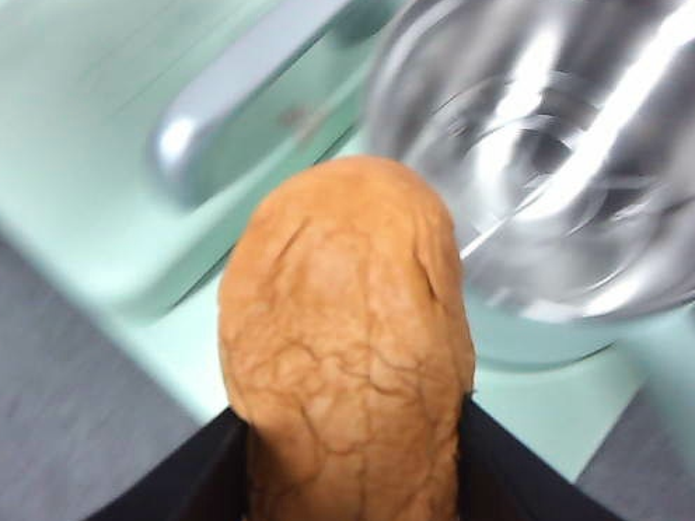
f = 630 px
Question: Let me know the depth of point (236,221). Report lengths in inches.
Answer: Around 11.4 inches.

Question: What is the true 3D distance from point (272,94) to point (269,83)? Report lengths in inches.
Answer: Around 1.3 inches.

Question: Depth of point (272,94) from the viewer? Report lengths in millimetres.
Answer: Around 291 millimetres.

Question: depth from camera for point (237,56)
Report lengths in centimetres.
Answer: Around 25.6 centimetres.

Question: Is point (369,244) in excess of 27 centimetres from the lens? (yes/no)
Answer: No.

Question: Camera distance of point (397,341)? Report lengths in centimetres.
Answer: Around 11.0 centimetres.

